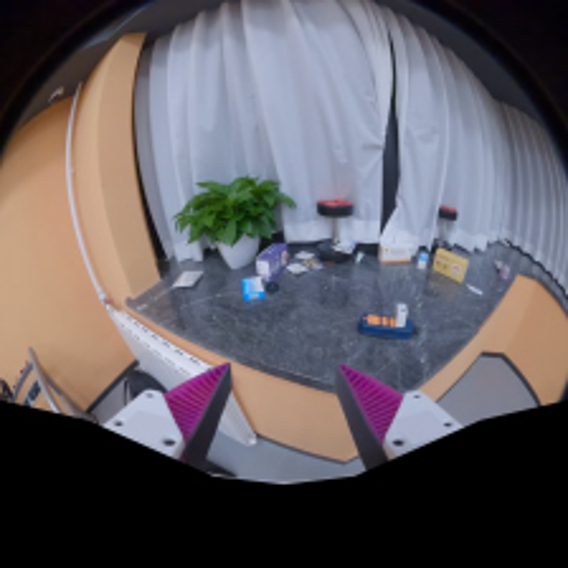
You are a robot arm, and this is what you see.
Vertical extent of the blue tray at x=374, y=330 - 1.5 inches
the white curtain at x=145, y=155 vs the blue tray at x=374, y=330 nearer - the blue tray
